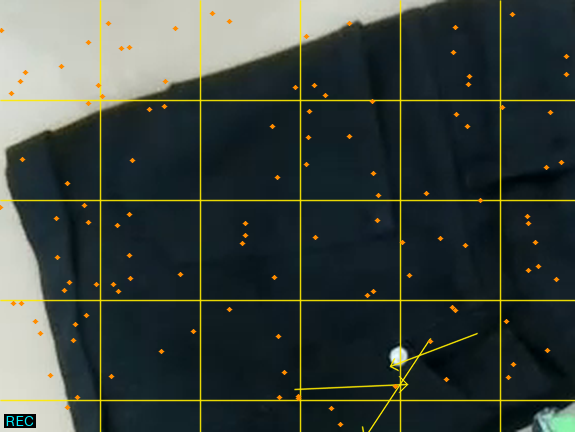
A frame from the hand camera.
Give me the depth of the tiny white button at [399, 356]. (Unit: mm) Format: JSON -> {"estimate_mm": 342}
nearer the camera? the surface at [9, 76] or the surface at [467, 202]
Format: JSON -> {"estimate": "surface at [467, 202]"}
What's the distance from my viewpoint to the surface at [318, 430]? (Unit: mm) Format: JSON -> {"estimate_mm": 349}
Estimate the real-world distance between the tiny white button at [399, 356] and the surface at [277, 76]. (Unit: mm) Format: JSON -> {"estimate_mm": 156}
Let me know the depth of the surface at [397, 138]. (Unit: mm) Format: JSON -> {"estimate_mm": 361}
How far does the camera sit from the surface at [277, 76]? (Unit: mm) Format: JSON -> {"estimate_mm": 385}
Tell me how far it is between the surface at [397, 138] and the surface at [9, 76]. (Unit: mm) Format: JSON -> {"estimate_mm": 256}
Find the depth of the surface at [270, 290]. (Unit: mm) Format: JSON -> {"estimate_mm": 363}
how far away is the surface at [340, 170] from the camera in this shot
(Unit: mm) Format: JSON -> {"estimate_mm": 364}
